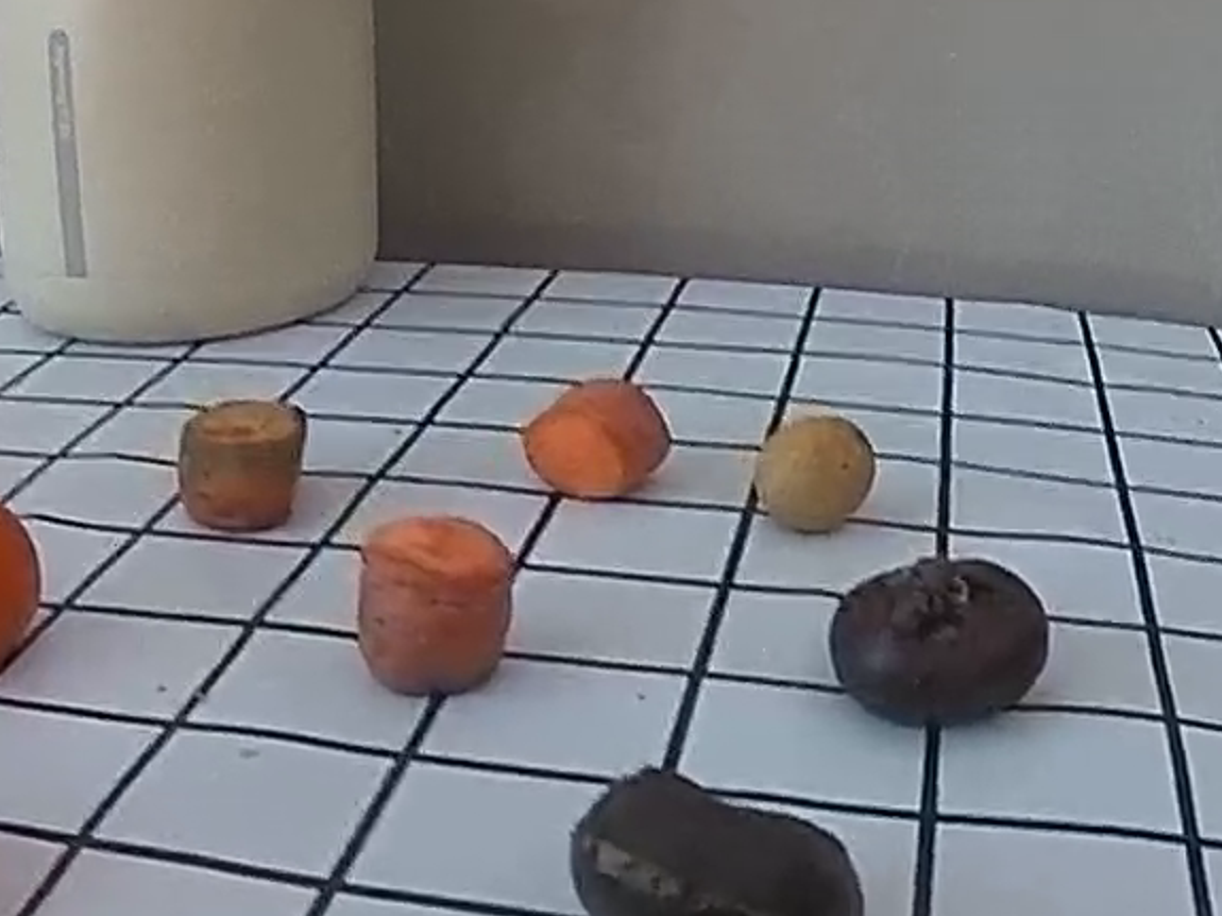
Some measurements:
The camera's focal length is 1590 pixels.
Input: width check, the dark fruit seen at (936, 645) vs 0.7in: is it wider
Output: yes
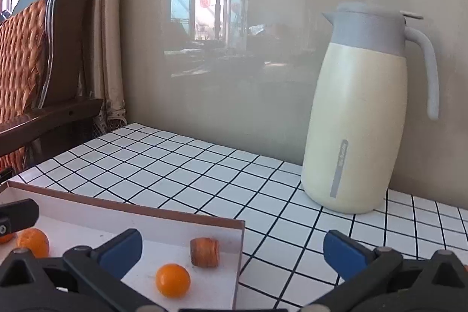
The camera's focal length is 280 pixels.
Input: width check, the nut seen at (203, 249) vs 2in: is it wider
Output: no
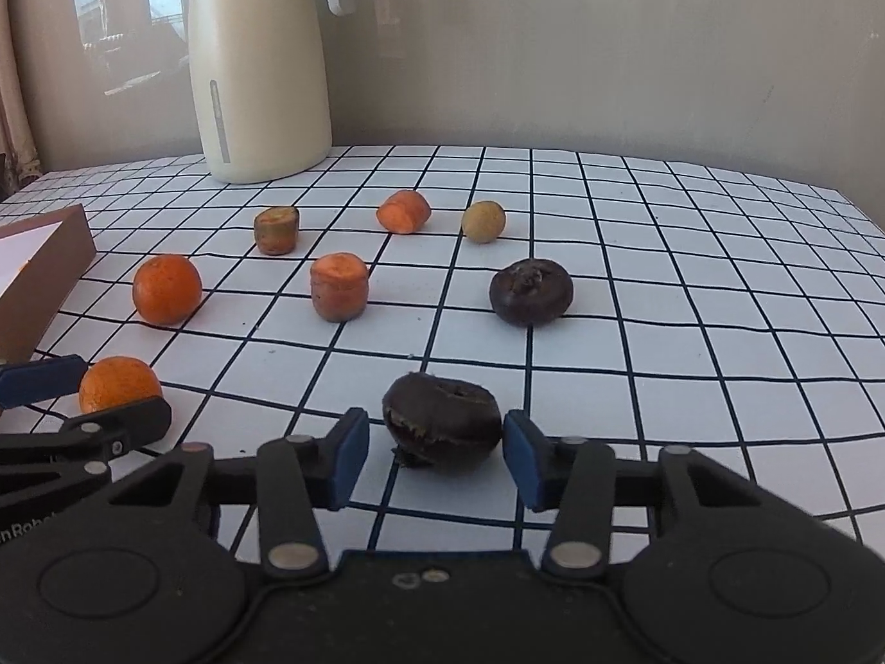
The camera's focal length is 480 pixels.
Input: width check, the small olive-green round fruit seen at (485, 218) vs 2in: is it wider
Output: no
